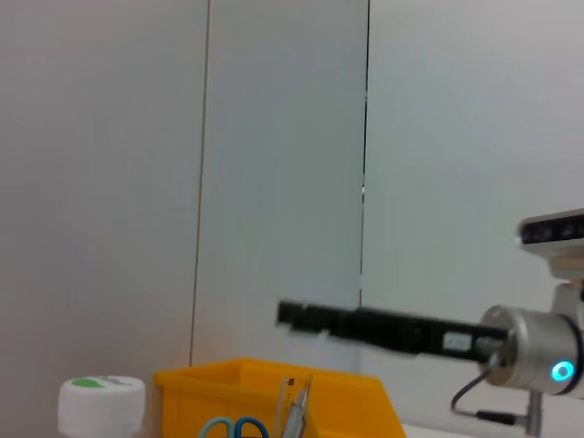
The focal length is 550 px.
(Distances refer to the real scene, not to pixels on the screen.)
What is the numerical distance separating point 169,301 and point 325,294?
0.32m

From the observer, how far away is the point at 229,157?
2.173ft

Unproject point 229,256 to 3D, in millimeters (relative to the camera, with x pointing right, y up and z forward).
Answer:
(-67, -42, 657)

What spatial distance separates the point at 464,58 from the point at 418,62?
7.4cm

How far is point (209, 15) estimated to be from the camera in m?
0.64

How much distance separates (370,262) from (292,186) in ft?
0.77

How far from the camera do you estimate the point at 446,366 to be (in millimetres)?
840

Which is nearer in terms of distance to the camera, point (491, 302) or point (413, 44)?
point (491, 302)

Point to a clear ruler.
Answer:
(295, 406)

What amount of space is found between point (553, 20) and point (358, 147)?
1.106 ft

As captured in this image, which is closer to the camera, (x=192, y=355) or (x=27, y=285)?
(x=27, y=285)

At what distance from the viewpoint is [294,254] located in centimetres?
77.2

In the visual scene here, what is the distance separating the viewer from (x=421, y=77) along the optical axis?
2.996 feet

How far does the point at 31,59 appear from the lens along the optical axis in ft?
1.51

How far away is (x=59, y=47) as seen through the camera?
0.48 meters

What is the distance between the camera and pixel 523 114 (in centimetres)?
81.8

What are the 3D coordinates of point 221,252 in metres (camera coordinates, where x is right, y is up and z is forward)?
(-0.075, -0.036, 0.645)

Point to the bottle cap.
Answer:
(100, 402)

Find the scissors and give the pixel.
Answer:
[233, 427]

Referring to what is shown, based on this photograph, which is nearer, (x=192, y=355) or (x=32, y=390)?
(x=32, y=390)
